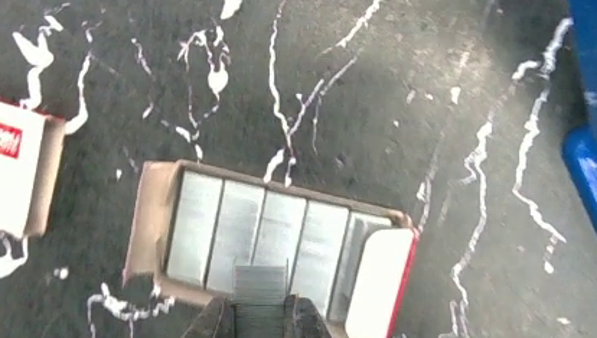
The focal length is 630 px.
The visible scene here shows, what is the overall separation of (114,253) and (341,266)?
0.241ft

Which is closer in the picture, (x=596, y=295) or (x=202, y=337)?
(x=202, y=337)

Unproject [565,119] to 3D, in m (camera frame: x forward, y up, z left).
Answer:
(0.180, 0.014, -0.076)

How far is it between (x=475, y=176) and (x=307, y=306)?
74mm

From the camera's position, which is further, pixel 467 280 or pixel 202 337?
pixel 467 280

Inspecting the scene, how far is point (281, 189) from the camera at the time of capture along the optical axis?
0.619 ft

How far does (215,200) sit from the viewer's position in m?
0.187

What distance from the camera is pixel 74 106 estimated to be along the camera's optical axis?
194 millimetres

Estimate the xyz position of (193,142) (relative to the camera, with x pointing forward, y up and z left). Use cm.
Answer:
(19.2, 0.8, 3.2)

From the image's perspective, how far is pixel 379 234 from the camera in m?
0.173

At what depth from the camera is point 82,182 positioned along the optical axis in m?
0.197

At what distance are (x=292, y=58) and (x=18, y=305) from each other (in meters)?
0.123

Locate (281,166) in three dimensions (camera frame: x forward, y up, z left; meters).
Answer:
(0.190, 0.000, 0.005)

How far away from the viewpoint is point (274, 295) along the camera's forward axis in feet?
0.522

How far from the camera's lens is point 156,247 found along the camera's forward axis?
189mm

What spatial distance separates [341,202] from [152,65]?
0.228 feet

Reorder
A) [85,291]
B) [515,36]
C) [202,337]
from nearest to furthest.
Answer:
[202,337]
[515,36]
[85,291]

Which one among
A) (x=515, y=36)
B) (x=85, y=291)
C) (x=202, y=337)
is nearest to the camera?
(x=202, y=337)

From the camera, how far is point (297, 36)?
0.185 metres

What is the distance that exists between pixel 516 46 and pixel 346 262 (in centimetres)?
7.7

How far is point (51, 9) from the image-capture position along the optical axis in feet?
0.627

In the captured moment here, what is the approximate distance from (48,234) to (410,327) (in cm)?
12.0
